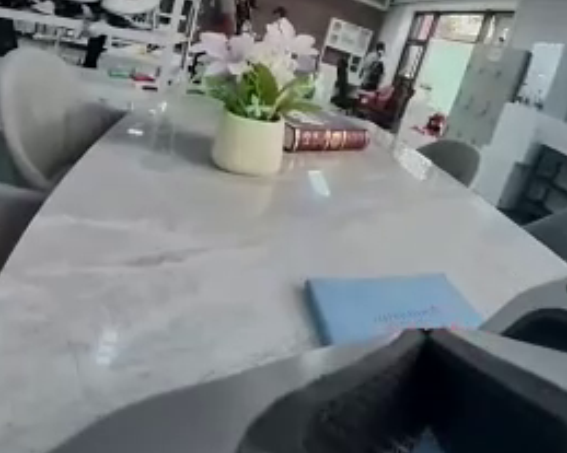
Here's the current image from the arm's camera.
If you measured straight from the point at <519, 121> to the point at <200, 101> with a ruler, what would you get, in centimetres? 285cm
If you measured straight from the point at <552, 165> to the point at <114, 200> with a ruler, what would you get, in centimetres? 311cm
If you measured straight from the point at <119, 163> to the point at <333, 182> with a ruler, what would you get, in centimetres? 30cm
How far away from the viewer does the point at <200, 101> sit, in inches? 31in
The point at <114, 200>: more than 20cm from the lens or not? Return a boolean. true
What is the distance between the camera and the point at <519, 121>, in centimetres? 235cm
